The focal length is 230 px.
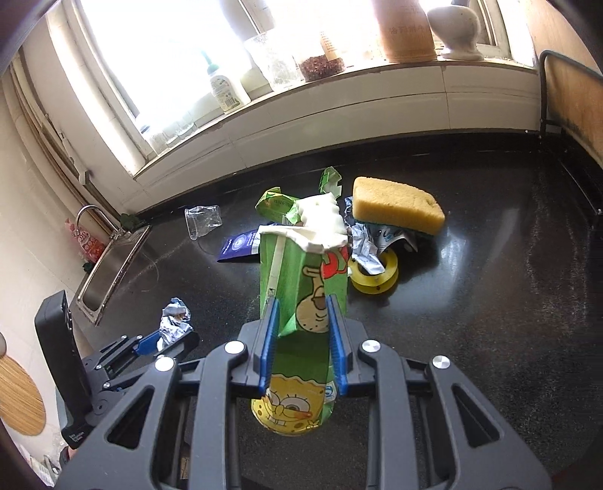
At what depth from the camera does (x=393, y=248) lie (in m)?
0.265

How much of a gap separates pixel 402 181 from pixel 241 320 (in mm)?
317

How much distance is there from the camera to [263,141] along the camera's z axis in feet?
1.478

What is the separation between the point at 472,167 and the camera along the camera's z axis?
297 mm

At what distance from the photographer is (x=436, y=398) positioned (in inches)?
1.98

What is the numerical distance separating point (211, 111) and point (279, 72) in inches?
8.62

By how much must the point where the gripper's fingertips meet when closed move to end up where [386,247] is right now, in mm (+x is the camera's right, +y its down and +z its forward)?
(85, -37, 96)

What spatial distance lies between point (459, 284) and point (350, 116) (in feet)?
1.080

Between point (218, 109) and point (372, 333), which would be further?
point (218, 109)

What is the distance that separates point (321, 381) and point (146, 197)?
84.7cm

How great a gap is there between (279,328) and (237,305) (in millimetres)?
219

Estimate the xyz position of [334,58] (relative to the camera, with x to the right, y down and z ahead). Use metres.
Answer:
(0.057, -0.325, 0.300)

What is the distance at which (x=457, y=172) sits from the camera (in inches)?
11.94

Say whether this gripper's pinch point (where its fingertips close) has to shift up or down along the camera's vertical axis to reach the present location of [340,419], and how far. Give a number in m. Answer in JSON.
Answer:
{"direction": "down", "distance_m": 0.119}

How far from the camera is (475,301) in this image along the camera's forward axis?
0.599 ft

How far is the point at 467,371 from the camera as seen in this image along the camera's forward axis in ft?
0.478

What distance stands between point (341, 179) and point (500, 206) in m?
0.274

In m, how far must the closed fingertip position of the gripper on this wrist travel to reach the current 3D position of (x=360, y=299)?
0.132

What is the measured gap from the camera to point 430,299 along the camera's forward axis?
208mm

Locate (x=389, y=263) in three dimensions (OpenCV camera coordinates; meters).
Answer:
(0.092, 0.017, 0.234)

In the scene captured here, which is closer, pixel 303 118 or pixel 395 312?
pixel 395 312

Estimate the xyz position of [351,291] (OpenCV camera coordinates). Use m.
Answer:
(0.056, 0.049, 0.254)

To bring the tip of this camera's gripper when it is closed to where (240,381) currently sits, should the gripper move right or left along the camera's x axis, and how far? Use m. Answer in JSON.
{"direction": "left", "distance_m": 0.021}

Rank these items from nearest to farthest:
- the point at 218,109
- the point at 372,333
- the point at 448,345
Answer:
1. the point at 448,345
2. the point at 372,333
3. the point at 218,109

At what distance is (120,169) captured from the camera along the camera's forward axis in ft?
1.975

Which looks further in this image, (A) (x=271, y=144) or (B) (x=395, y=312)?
(A) (x=271, y=144)

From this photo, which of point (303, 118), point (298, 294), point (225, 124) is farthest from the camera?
point (225, 124)
